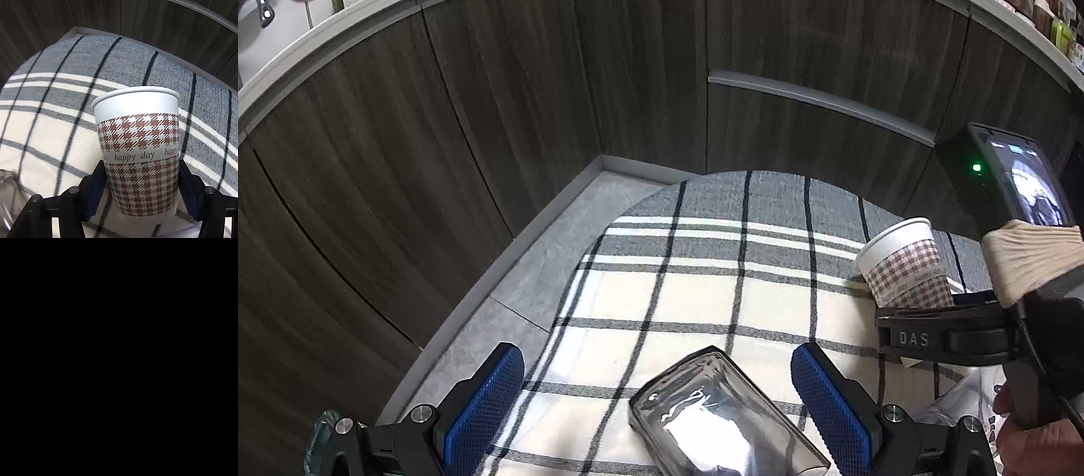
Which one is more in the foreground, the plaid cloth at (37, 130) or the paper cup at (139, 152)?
The paper cup.
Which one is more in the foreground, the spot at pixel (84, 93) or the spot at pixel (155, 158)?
The spot at pixel (155, 158).
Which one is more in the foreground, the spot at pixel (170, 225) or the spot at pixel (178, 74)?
The spot at pixel (170, 225).
